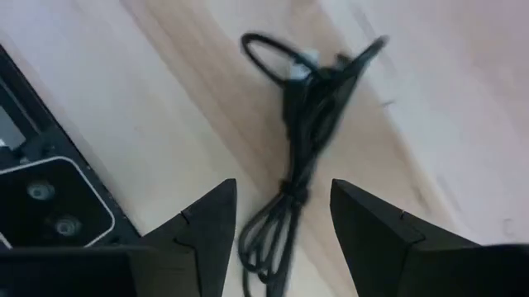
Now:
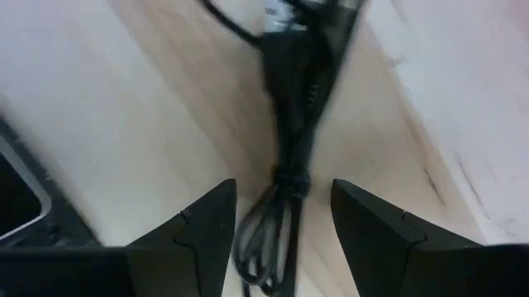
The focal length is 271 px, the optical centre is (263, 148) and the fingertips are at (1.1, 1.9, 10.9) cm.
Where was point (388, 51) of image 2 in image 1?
[381, 95]
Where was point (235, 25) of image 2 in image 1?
[270, 72]
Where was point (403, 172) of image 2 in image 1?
[396, 187]
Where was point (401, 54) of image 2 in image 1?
[391, 96]
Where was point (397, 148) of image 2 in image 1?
[391, 168]
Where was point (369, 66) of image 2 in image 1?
[367, 105]
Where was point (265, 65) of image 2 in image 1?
[284, 99]
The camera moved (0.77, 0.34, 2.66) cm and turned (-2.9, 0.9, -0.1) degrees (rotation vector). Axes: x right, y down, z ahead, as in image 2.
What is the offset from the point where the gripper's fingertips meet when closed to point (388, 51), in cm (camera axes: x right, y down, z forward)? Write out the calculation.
Match in image 1: (381, 95)
Lens distortion: small
Corrected for the turn = (381, 95) rotated by (2.9, -0.9, 0.1) degrees = (377, 81)
Parallax in y = 81 − 51 = 30 px
Pixels from centre = 81 − 148 = -67 px
Depth = (focal length × move down − pixels from centre × move ahead) / parallax = (271 × 0.34 − (-67) × 2.66) / 30 = (92.14 − (-178.22)) / 30 = 270.36 / 30 = 9.0 cm
Right of the camera = (x − centre x) × depth / focal length = (388 − 263) × 9.0 / 271 = 4.2 cm
Down from the camera = (y − centre y) × depth / focal length = (51 − 148) × 9.0 / 271 = -3.2 cm
From the fingertips = (right, down, depth) − fingertips = (4.2, -3.2, 9.0) − (1.1, 1.9, 10.9) = (3.1, -5.1, -1.9) cm
Would the fingertips close on that exact spot? no
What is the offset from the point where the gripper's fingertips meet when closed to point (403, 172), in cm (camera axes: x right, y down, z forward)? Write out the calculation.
Match in image 1: (396, 187)
Lens distortion: small
Corrected for the turn = (396, 187) rotated by (2.9, -0.9, 0.1) degrees = (390, 173)
Parallax in x = 390 − 403 = -13 px
Pixels from centre = 390 − 263 = 127 px
Depth = (focal length × move right − pixels from centre × move ahead) / parallax = (271 × 0.77 − 127 × 2.66) / (-13) = (208.67 − 337.82) / (-13) = -129.15 / (-13) = 9.9 cm
Right of the camera = (x − centre x) × depth / focal length = (403 − 263) × 9.9 / 271 = 5.1 cm
Down from the camera = (y − centre y) × depth / focal length = (172 − 148) × 9.9 / 271 = 0.9 cm
From the fingertips = (right, down, depth) − fingertips = (5.1, 0.9, 9.9) − (1.1, 1.9, 10.9) = (4.0, -1.0, -1.0) cm
Would the fingertips close on that exact spot? maybe
